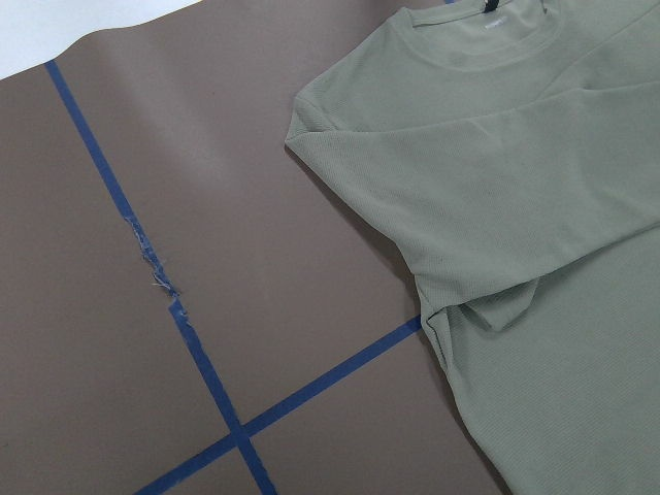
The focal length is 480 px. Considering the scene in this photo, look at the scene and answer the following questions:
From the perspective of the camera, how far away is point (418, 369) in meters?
0.368

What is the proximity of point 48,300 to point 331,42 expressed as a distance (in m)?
0.355

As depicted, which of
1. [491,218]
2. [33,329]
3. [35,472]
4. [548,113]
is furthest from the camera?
[548,113]

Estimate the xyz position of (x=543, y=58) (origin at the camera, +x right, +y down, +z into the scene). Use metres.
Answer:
(0.220, -0.198, 0.494)

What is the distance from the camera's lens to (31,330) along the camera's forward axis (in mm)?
366

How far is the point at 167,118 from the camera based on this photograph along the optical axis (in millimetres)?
446

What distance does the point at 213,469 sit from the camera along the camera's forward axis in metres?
0.334

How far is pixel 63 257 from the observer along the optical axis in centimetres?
39.0

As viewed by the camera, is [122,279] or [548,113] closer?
[122,279]

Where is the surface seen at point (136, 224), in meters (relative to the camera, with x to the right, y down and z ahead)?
(-0.163, -0.022, 0.404)

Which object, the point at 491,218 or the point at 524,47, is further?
the point at 524,47

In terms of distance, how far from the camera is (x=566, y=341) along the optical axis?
1.244 ft

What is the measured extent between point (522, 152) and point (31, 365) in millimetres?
448

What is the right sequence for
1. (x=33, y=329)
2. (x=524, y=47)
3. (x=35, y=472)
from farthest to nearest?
1. (x=524, y=47)
2. (x=33, y=329)
3. (x=35, y=472)

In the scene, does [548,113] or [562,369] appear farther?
[548,113]

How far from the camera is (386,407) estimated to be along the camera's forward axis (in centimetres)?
35.5

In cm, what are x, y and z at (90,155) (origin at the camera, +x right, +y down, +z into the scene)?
(-21.4, -8.5, 42.7)

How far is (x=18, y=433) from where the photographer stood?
1.109 feet

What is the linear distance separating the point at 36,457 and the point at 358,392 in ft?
0.756

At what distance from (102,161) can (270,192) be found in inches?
6.00

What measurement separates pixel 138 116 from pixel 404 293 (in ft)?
0.960

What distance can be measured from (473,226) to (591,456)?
0.638 ft

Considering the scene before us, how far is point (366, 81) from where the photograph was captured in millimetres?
472
